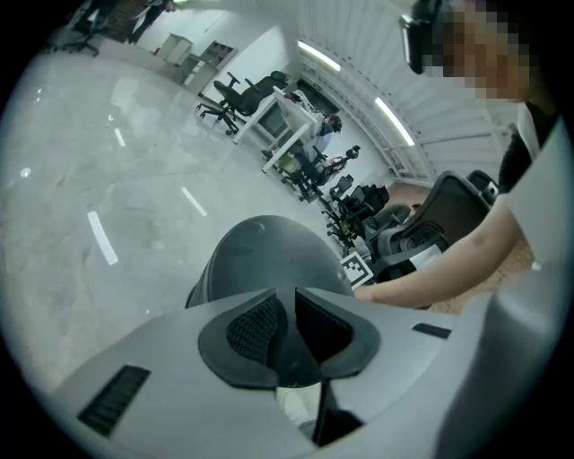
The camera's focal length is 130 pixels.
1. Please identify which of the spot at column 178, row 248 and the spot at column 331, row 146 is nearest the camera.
spot at column 178, row 248
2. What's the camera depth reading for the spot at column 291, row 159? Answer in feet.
6.7
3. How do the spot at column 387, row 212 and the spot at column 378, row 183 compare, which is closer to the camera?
spot at column 387, row 212
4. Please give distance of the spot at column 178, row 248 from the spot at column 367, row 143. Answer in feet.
16.3
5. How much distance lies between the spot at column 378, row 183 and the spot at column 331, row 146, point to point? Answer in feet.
6.2
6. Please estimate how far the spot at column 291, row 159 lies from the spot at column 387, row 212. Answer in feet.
5.3
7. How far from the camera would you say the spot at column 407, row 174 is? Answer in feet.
10.2
